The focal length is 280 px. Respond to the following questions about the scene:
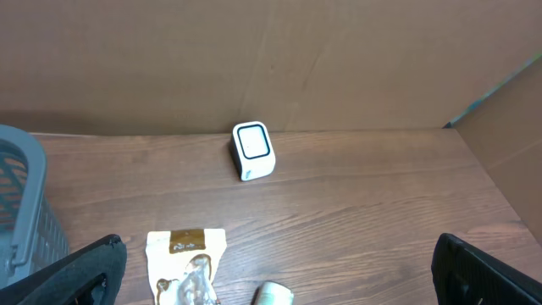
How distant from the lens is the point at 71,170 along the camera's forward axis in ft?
1.96

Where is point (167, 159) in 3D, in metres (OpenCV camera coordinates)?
(-0.257, 0.016, 0.674)

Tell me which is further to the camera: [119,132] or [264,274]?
[119,132]

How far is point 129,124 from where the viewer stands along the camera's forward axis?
661 mm

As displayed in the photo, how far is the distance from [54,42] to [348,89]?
0.63 metres

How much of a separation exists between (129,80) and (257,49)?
26.7 cm

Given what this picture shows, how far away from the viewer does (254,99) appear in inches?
26.84

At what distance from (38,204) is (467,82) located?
1.04 metres

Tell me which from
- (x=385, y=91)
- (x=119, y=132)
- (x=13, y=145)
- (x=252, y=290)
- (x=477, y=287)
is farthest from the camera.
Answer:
(x=385, y=91)

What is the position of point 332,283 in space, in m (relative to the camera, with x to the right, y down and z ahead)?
(0.135, 0.291, 0.612)

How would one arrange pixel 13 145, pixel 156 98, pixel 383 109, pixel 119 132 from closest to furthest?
pixel 13 145 < pixel 156 98 < pixel 119 132 < pixel 383 109

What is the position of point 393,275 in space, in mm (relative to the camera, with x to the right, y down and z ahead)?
(294, 297, 662)

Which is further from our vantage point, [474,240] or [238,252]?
[474,240]

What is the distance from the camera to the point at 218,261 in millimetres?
572

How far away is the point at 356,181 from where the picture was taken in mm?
794

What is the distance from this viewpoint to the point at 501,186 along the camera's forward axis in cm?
93.9

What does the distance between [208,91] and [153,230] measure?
0.32 m

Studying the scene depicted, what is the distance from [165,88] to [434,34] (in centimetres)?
62.3

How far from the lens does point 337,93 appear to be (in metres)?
0.73

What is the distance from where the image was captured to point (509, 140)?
90.6 cm

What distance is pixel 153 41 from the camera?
49.8cm

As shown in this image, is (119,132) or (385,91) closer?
(119,132)

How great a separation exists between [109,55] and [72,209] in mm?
318
